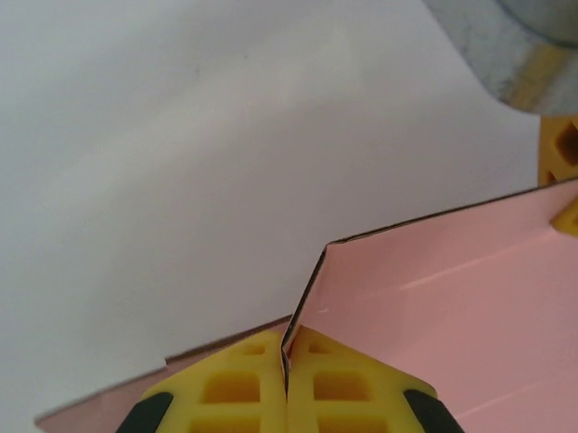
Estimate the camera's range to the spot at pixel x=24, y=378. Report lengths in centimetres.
24.6 cm

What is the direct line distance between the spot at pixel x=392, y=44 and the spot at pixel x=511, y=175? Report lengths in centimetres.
13.1 cm

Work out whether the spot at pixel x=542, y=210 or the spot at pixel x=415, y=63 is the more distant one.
the spot at pixel x=415, y=63

